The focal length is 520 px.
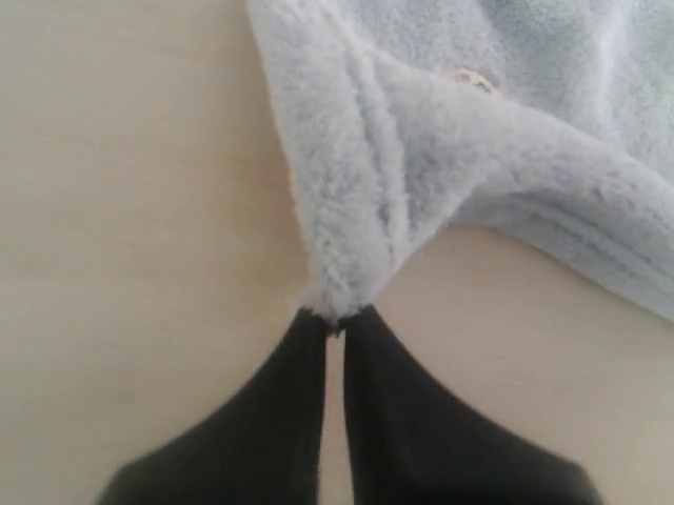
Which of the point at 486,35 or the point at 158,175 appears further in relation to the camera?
the point at 486,35

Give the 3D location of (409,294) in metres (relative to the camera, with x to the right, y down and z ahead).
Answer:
(0.021, 0.019, 0.149)

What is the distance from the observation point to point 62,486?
115 mm

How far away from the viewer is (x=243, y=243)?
133mm

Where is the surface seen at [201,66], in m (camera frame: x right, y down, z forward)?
(-0.034, -0.041, 0.133)

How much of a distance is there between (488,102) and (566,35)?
0.142ft

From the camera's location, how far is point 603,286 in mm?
174

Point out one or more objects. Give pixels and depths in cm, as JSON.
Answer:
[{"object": "small white label", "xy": [474, 77], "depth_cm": 15.9}, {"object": "towel", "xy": [335, 184], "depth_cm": 13.8}]

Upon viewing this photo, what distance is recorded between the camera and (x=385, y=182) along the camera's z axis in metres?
0.14

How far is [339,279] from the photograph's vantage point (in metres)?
0.13

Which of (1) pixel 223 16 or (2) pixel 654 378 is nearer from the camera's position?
(1) pixel 223 16

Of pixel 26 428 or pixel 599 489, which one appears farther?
pixel 599 489

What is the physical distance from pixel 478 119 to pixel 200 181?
0.08 m

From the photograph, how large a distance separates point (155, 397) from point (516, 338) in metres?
0.10

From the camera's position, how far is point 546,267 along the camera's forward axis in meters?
0.17

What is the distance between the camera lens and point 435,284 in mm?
153

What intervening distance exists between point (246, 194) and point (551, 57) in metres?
0.11

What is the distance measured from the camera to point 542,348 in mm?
163
